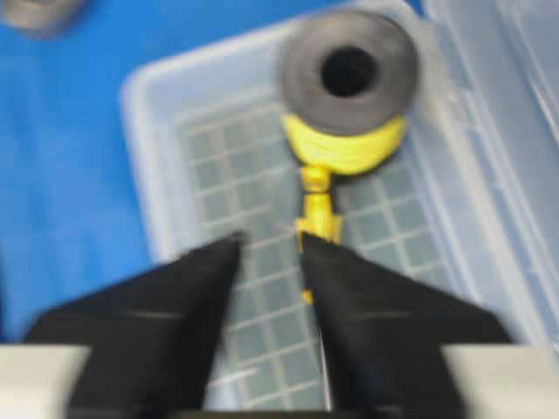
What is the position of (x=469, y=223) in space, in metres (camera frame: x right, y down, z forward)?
(0.119, 0.004, 0.349)

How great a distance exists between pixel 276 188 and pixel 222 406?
143 mm

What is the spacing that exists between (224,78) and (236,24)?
51mm

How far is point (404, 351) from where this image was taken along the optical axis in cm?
7.9

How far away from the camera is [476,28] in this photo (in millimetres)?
371

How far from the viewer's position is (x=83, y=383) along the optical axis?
7.8 cm

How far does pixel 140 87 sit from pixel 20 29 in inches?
5.39

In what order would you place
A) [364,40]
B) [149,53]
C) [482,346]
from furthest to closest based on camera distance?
[149,53] → [364,40] → [482,346]

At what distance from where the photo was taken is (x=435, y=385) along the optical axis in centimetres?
7.7

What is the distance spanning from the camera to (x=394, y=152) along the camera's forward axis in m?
0.369

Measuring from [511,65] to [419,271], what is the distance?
0.145 metres

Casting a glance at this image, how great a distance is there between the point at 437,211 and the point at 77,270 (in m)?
0.242

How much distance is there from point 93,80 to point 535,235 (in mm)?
316

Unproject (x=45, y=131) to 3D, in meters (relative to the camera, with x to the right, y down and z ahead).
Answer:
(-0.166, -0.062, 0.409)

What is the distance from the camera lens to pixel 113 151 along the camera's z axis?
39.7 cm

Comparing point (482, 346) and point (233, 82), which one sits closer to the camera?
point (482, 346)

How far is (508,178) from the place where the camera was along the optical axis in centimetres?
35.1

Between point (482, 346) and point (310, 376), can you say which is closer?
point (482, 346)

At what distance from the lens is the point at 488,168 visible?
35.3 centimetres

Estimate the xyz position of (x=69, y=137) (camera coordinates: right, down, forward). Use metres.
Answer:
(-0.147, -0.057, 0.405)

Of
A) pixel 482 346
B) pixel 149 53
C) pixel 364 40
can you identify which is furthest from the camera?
pixel 149 53

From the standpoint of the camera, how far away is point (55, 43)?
1.384 ft
